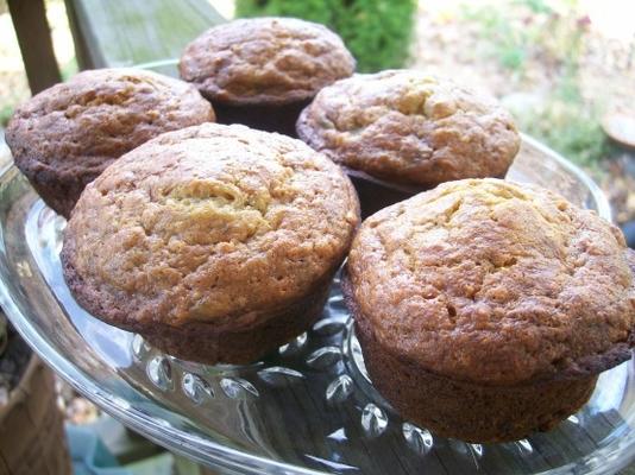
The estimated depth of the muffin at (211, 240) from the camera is 280 millimeters.
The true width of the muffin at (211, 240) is 78 millimeters.
